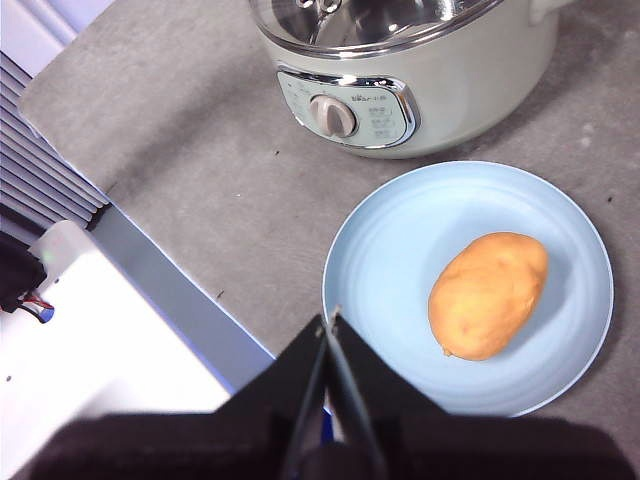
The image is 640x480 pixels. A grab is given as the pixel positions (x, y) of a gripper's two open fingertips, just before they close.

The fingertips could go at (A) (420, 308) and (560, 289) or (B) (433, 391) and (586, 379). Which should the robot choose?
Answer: A

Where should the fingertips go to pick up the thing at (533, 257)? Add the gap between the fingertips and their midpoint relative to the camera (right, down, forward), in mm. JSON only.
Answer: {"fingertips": [[437, 263], [540, 335]], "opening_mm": 81, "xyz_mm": [107, 40, 307]}

